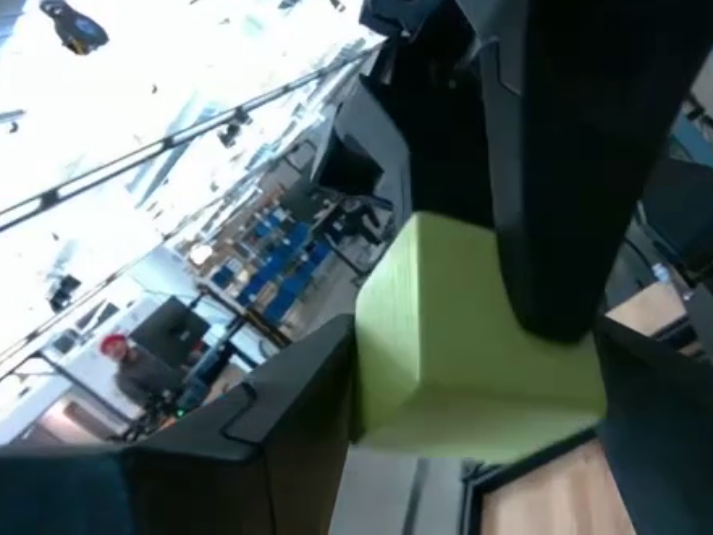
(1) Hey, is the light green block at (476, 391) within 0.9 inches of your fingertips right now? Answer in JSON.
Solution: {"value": false}
